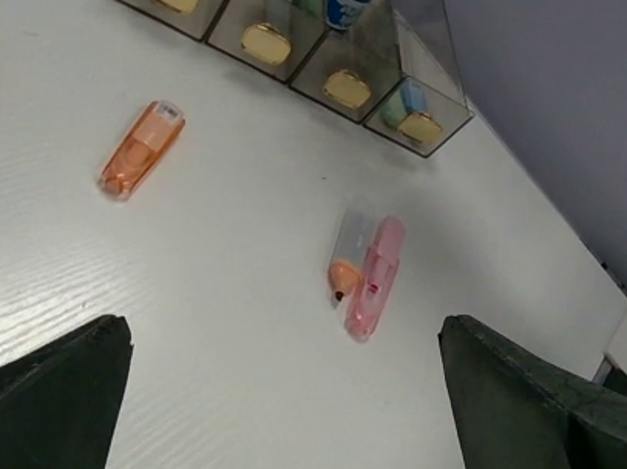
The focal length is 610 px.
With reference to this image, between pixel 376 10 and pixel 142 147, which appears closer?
pixel 142 147

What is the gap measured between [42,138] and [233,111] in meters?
0.15

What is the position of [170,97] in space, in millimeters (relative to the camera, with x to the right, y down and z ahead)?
(-102, -97, 433)

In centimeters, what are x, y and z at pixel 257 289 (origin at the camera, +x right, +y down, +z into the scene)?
(-3.6, 3.5, 38.2)

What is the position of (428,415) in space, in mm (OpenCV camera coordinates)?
(78, 123, 407)

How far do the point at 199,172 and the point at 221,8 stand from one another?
13.8cm

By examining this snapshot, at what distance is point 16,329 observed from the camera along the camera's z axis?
0.29 m

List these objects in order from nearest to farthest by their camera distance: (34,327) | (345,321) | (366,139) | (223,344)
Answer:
1. (34,327)
2. (223,344)
3. (345,321)
4. (366,139)

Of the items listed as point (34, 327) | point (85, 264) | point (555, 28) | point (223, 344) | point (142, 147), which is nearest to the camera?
point (34, 327)

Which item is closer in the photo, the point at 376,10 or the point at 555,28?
the point at 376,10

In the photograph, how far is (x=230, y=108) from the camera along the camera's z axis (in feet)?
1.52

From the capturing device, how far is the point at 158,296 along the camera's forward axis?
34.0cm

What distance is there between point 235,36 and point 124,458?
330mm

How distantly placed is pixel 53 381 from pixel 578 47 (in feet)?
2.31

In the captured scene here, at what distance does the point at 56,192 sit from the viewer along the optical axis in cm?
34.0

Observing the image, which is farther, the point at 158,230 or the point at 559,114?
the point at 559,114

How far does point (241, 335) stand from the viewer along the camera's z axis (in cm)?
35.7

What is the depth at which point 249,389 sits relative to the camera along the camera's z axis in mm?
340

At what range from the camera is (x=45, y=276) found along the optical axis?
30.9 centimetres

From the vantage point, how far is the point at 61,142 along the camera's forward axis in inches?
14.13

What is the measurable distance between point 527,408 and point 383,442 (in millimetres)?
301

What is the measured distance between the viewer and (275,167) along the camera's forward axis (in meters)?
0.46

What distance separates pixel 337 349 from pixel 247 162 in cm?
15.0
